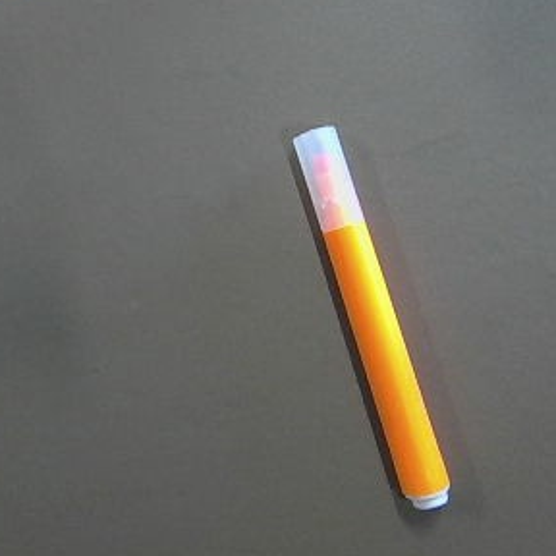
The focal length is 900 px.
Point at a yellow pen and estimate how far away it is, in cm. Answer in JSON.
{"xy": [327, 178], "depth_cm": 32.1}
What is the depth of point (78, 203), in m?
0.34
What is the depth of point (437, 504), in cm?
30.2
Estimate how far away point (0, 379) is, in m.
0.33
